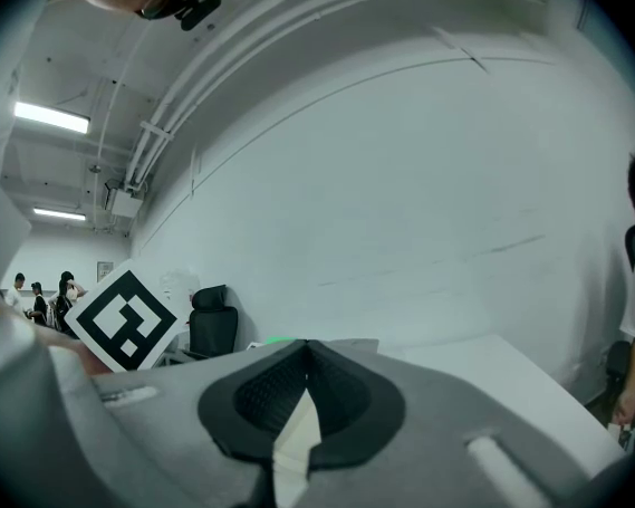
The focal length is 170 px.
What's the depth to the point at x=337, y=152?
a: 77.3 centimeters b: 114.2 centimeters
a
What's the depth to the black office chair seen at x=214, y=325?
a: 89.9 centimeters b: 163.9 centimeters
a
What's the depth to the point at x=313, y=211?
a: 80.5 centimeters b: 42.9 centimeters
a
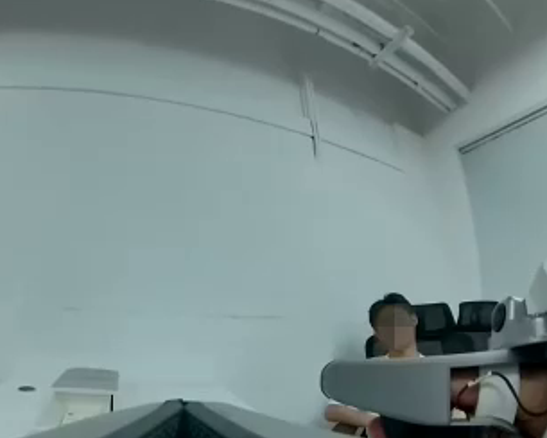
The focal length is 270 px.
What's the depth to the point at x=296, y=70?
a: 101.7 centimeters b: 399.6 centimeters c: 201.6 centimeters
c
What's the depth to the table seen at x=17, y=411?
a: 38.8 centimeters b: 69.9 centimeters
a
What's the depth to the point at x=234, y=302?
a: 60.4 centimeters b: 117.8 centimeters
b
